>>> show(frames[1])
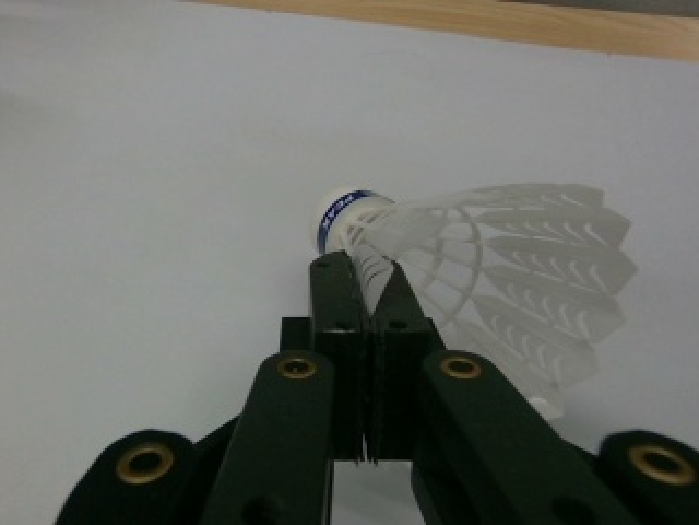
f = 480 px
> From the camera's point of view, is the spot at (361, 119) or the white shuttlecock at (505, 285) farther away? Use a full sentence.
Between the spot at (361, 119) and the white shuttlecock at (505, 285), the one that lies farther from the camera is the spot at (361, 119).
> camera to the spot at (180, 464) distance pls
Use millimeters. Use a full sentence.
From the lens, the spot at (180, 464) is about 55 millimeters away.
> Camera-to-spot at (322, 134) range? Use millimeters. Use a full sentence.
The camera sees the spot at (322, 134) at a depth of 221 millimeters.
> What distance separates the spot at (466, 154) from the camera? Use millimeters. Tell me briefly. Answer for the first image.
The depth of the spot at (466, 154) is 208 millimeters.
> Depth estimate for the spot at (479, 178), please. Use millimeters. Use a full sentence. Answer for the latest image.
The estimated depth of the spot at (479, 178) from the camera is 198 millimeters.
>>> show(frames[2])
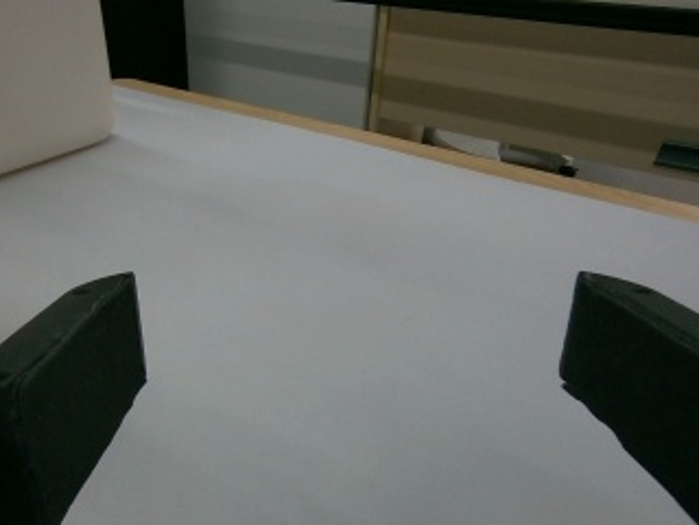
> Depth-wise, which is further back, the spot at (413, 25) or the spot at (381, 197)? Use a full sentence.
Looking at the spot at (413, 25) and the spot at (381, 197), the one further back is the spot at (413, 25).
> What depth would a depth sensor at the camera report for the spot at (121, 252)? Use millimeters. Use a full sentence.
Measured from the camera, the spot at (121, 252) is 275 millimeters away.
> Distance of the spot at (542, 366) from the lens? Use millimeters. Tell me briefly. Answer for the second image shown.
The spot at (542, 366) is at a depth of 227 millimeters.
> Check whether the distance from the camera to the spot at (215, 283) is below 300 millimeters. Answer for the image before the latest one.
Yes
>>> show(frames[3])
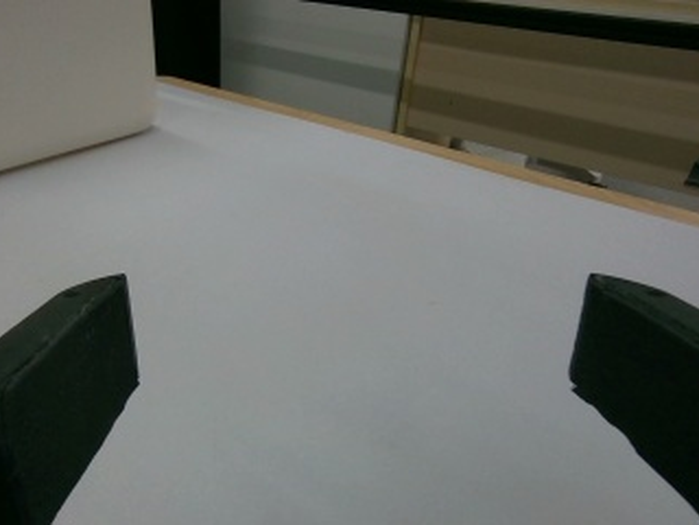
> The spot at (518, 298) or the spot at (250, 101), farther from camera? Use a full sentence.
Seen from the camera, of the spot at (518, 298) and the spot at (250, 101) the further one is the spot at (250, 101).
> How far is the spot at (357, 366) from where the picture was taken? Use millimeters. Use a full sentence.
In camera coordinates, the spot at (357, 366) has a depth of 216 millimeters.
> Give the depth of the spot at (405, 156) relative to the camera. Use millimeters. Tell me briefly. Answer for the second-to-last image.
The spot at (405, 156) sits 443 millimeters from the camera.
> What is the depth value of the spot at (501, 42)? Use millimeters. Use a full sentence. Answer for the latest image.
In camera coordinates, the spot at (501, 42) has a depth of 1347 millimeters.
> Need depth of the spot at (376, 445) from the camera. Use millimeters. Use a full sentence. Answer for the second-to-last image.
The range from the camera to the spot at (376, 445) is 182 millimeters.
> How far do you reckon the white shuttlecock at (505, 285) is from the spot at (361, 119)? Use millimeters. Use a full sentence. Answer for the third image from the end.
Measured in 3D, the distance from the white shuttlecock at (505, 285) to the spot at (361, 119) is 131 millimeters.
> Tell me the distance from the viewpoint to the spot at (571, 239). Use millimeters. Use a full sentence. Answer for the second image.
From where the picture was taken, the spot at (571, 239) is about 333 millimeters away.
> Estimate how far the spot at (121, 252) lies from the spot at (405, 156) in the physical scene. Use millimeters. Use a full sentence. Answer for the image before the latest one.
The vector from the spot at (405, 156) to the spot at (121, 252) has a length of 268 millimeters.
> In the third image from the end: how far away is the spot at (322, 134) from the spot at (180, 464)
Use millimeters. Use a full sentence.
The spot at (180, 464) and the spot at (322, 134) are 186 millimeters apart.
